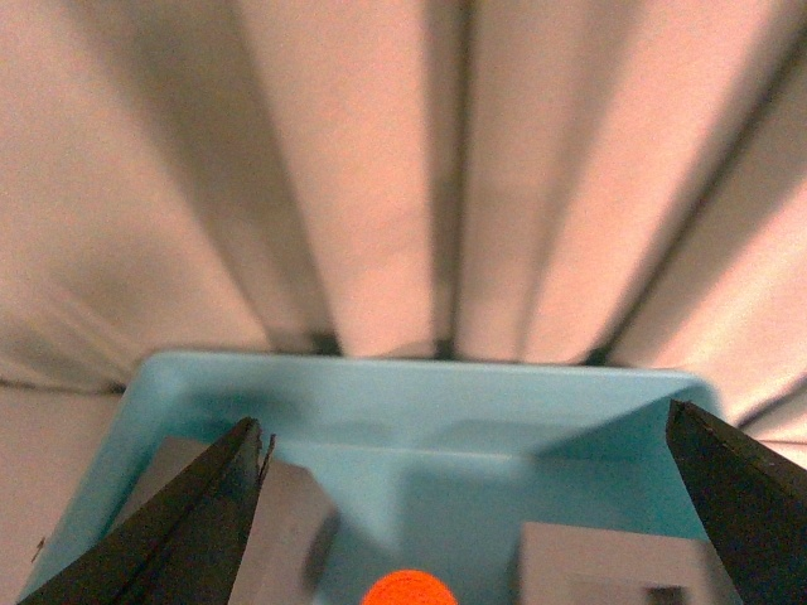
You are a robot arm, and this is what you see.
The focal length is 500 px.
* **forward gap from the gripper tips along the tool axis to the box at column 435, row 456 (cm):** 16.7
